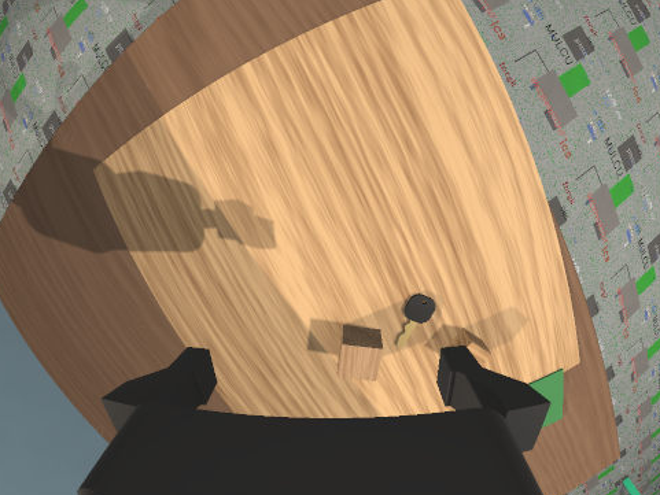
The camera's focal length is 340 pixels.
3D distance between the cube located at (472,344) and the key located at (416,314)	2 in.
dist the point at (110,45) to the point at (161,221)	38 in.
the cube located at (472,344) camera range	10 in.
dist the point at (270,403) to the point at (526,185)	12 in.
